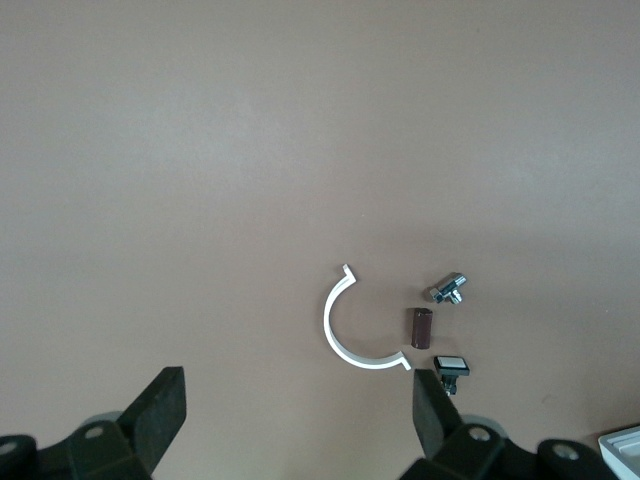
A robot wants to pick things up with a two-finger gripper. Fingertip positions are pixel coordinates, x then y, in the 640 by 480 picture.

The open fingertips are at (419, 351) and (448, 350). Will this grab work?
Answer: No

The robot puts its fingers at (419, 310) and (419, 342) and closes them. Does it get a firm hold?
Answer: No

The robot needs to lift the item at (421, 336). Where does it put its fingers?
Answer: [[405, 326], [434, 327]]

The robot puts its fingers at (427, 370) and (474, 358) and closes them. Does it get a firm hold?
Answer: Yes

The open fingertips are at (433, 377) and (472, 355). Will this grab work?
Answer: Yes

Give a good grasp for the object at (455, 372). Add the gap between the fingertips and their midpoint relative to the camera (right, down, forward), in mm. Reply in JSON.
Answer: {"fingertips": [[437, 378], [470, 359]], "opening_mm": 63, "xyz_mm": [218, 207, 642]}

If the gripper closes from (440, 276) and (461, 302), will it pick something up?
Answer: Yes

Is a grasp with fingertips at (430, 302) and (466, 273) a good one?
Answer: Yes

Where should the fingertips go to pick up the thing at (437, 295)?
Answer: [[440, 276], [458, 305]]

